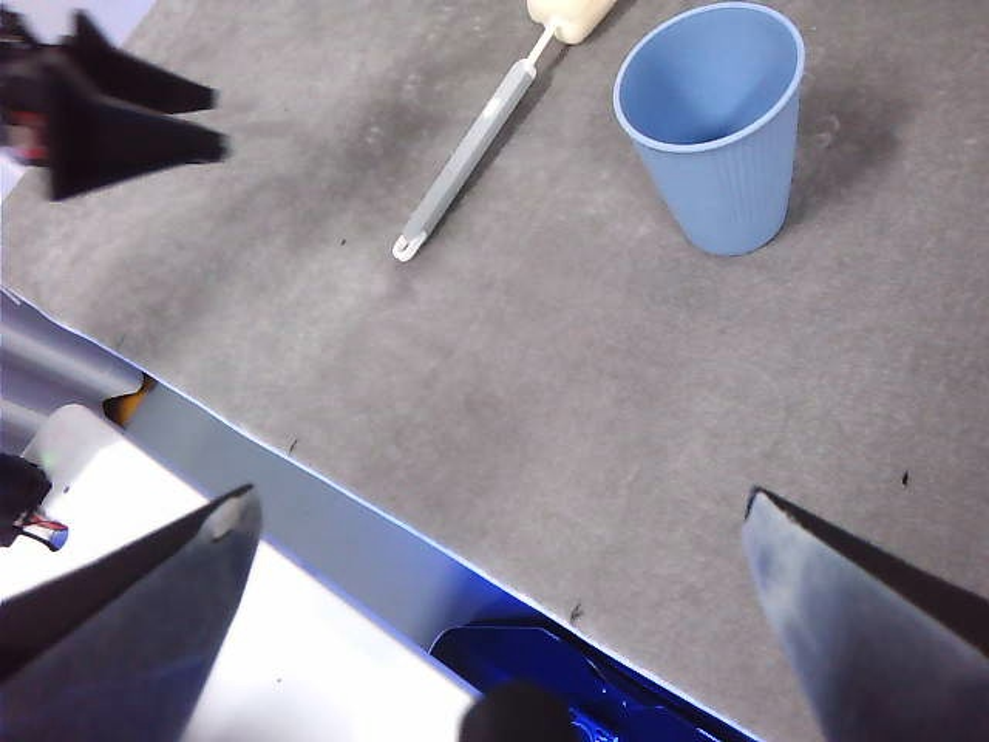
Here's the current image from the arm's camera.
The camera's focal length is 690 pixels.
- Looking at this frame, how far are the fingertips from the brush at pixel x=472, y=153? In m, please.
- Estimated at 0.388 m.
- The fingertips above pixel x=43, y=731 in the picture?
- Yes.
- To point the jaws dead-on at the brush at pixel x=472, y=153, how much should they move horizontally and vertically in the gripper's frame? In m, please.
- It's 0.023 m left and 0.037 m up.
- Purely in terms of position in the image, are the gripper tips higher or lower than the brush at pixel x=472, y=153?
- In the image, the gripper tips appear lower than the brush at pixel x=472, y=153.
